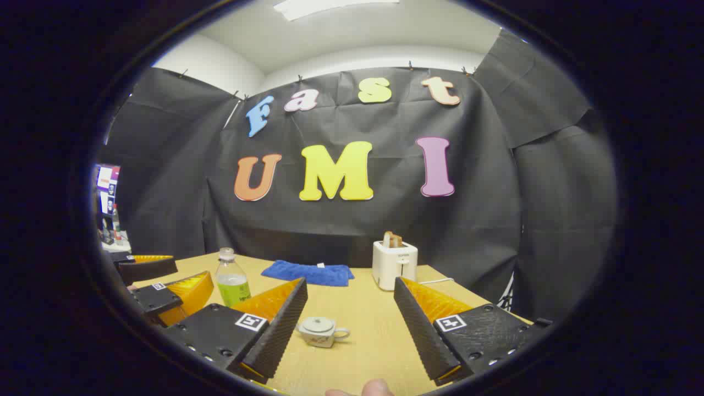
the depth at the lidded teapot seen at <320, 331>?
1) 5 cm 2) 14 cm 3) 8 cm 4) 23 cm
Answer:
4) 23 cm
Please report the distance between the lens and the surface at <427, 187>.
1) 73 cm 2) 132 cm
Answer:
1) 73 cm
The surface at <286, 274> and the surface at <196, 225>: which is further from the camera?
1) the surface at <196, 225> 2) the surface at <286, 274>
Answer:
1) the surface at <196, 225>
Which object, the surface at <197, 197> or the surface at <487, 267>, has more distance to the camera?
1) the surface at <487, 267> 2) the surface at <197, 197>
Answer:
2) the surface at <197, 197>
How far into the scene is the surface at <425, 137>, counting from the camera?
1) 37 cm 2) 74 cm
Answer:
2) 74 cm
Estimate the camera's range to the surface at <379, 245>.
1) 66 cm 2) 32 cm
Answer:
1) 66 cm
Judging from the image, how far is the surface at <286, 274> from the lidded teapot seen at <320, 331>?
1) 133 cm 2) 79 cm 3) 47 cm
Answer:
3) 47 cm
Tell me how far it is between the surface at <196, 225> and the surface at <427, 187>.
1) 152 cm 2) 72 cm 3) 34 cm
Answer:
1) 152 cm
